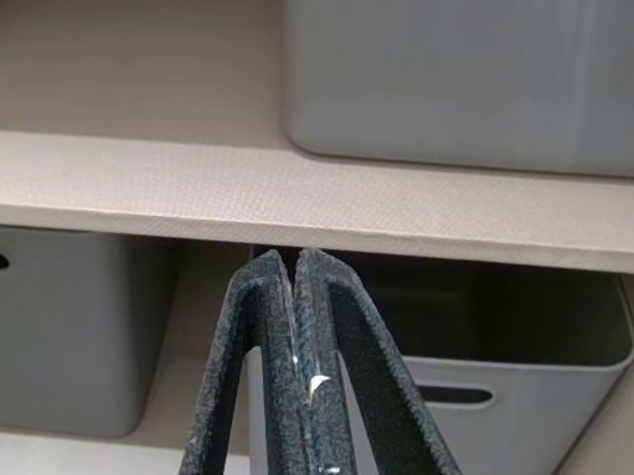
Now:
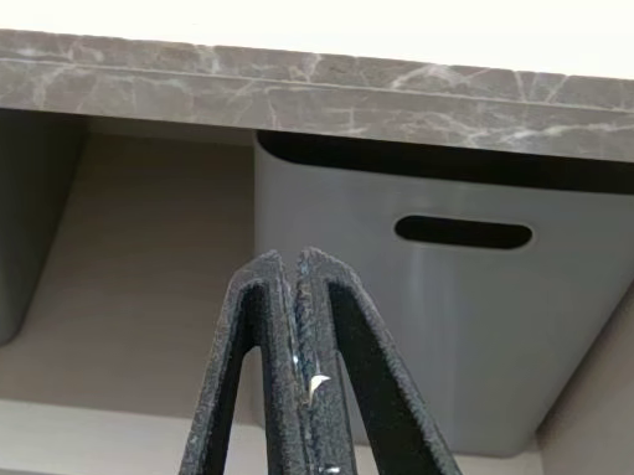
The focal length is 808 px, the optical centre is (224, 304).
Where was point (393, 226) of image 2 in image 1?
out of view
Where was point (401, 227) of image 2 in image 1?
out of view
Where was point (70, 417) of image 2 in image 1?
[15, 153]
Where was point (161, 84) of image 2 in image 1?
out of view
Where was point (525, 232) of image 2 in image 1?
out of view
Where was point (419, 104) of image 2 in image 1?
out of view
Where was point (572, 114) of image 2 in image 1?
out of view
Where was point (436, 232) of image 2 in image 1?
out of view
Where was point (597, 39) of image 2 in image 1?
out of view
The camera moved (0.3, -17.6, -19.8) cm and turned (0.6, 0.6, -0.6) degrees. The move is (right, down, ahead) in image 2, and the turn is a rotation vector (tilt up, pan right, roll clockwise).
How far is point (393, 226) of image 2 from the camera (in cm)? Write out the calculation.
In image 1: out of view, so can't triangulate
Depth ≈ 45.0 cm
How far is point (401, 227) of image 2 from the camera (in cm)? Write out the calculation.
In image 1: out of view, so can't triangulate
Depth ≈ 45.9 cm
